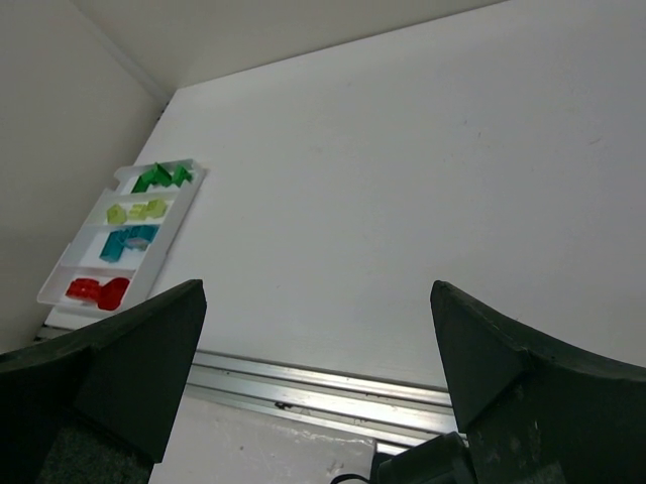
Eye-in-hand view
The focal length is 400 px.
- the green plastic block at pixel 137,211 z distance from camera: 83.5 centimetres
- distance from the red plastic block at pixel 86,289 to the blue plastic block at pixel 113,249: 9.2 centimetres
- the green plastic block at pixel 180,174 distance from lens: 81.8 centimetres
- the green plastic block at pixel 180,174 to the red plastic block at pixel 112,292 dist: 26.9 centimetres
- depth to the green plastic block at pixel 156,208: 81.2 centimetres
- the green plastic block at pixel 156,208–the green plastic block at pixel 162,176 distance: 8.1 centimetres
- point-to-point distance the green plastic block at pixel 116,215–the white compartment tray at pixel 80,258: 12.2 centimetres
